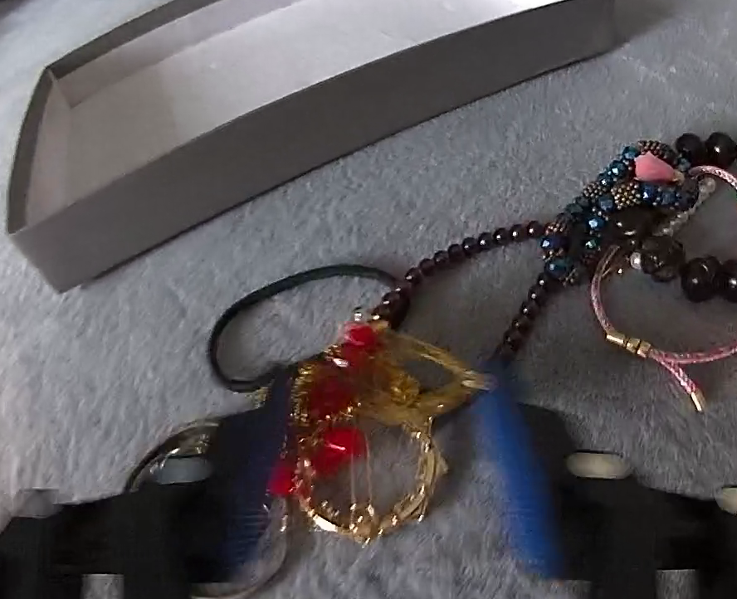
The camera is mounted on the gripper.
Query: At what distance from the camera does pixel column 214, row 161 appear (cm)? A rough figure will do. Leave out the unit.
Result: 17
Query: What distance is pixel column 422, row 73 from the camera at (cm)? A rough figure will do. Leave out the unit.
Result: 18
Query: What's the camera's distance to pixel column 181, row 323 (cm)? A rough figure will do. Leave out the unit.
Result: 16
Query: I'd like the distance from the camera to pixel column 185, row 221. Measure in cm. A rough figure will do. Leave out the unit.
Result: 18
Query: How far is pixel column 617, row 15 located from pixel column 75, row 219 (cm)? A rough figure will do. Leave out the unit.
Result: 30
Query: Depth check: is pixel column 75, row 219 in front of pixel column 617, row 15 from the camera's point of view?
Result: Yes
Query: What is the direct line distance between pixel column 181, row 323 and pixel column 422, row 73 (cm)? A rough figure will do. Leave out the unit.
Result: 13
